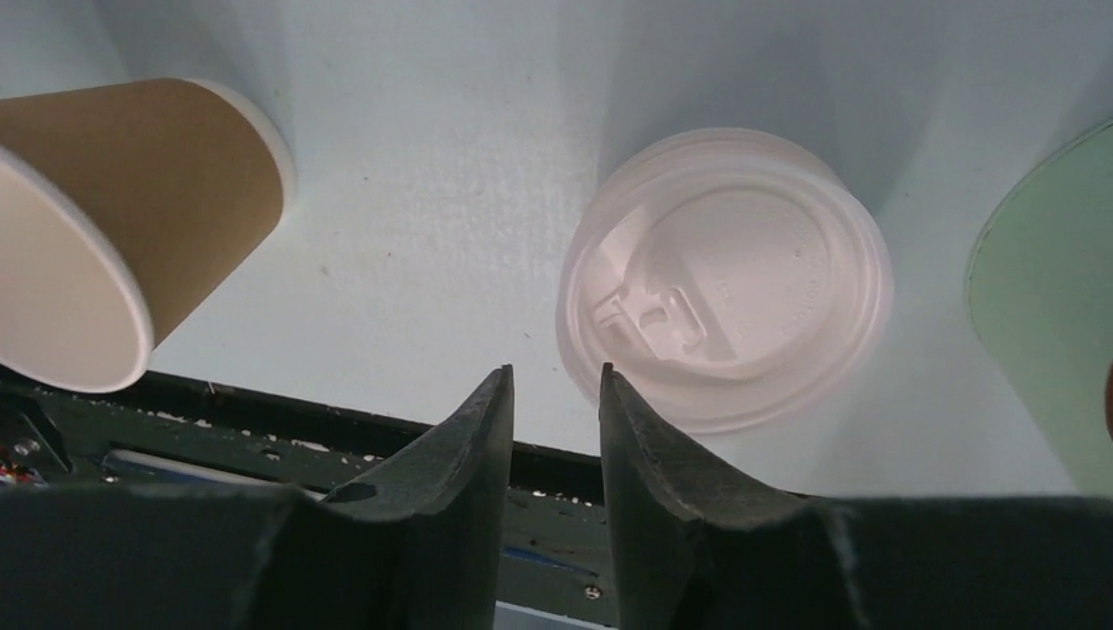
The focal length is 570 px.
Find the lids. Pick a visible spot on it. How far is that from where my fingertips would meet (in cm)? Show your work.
Where the fingertips would meet: at (555, 379), depth ≈ 14.9 cm
Lids: at (729, 295), depth ≈ 17.3 cm
Forward = object depth − fingertip depth = 17.3 − 14.9 = 2.4 cm
Right of the fingertips ≈ 5.3 cm
Down from the fingertips ≈ -2.3 cm
Total distance = √(forward² + right² + down²) = √(2.4² + 5.3² + (-2.3)²) = 6.3 cm
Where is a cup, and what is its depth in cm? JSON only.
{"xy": [131, 223], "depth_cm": 15.0}
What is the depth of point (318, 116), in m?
0.207
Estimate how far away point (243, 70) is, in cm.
20.4
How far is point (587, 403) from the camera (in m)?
0.259
